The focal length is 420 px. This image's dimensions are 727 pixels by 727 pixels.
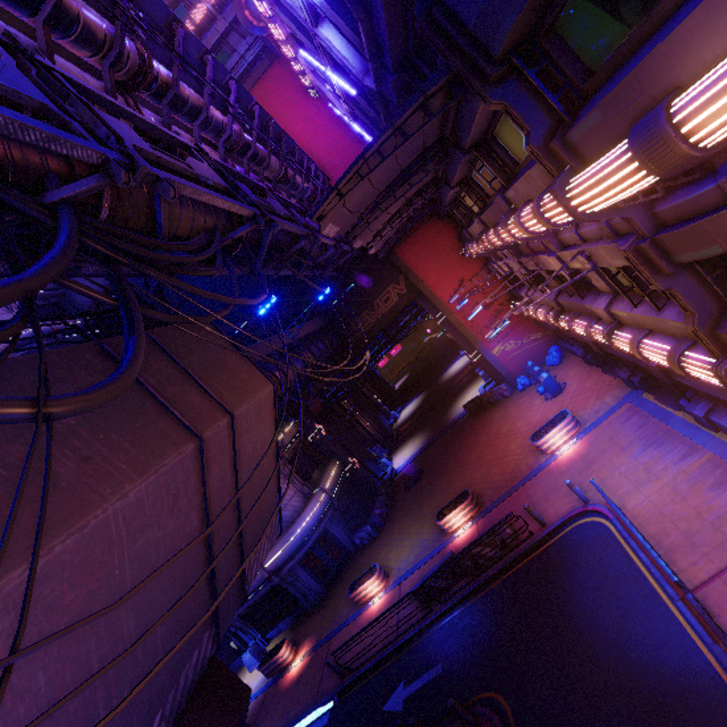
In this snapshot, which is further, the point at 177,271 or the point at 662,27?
the point at 177,271

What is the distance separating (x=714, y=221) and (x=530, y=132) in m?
3.35

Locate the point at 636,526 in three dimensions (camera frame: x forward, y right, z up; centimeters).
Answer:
(1266, 838, -499)

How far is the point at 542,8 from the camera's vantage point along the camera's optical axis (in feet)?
20.0

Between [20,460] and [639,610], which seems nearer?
[20,460]

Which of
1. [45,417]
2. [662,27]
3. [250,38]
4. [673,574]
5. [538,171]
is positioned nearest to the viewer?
[45,417]

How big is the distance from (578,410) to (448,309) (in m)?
10.7

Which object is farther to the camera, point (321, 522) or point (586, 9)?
point (321, 522)

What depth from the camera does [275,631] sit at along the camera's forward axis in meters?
27.8

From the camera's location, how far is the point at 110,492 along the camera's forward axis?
20.5 ft

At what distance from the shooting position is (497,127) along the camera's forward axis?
10.9 metres

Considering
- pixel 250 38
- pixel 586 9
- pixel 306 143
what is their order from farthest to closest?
pixel 250 38, pixel 306 143, pixel 586 9

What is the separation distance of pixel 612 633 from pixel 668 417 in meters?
8.06

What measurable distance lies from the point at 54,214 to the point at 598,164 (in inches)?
294

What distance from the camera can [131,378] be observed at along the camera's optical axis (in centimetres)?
426

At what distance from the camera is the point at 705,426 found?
1329 cm

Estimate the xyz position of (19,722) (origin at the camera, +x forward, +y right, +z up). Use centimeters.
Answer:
(481, -373, -390)

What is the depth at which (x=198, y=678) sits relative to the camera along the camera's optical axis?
28.5 ft

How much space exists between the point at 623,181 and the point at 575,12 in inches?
104

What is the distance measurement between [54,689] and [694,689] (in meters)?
11.6

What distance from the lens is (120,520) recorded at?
6.31m

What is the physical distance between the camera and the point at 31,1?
6957 mm

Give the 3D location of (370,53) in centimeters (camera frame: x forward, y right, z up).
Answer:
(1083, 21, 800)
